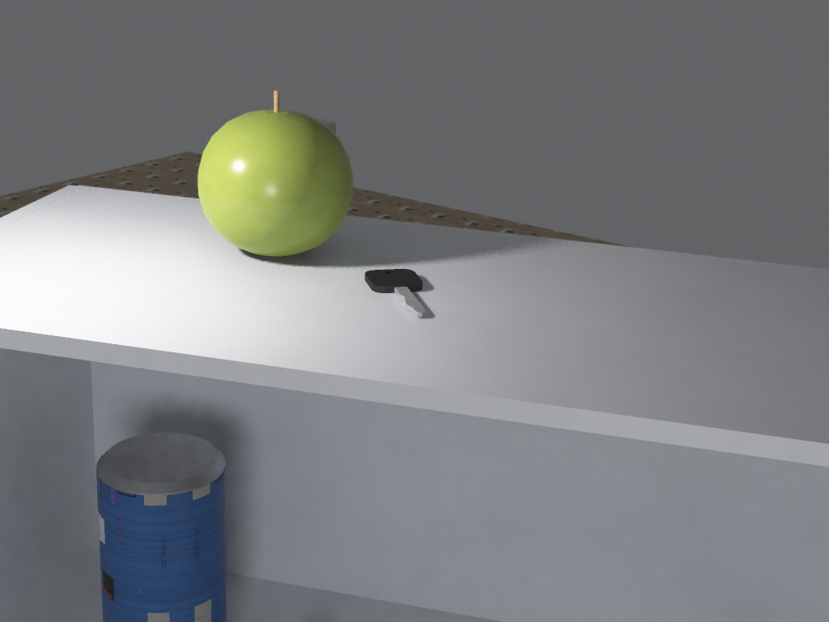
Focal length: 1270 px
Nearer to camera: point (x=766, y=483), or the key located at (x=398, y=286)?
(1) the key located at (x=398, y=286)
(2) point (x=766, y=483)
1

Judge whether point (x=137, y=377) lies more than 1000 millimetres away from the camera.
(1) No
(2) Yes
1

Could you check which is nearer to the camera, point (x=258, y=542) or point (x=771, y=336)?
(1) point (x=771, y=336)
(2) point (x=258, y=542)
1

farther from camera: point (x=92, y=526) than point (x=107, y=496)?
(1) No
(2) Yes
2

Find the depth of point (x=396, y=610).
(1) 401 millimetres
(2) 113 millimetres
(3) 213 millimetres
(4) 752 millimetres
4

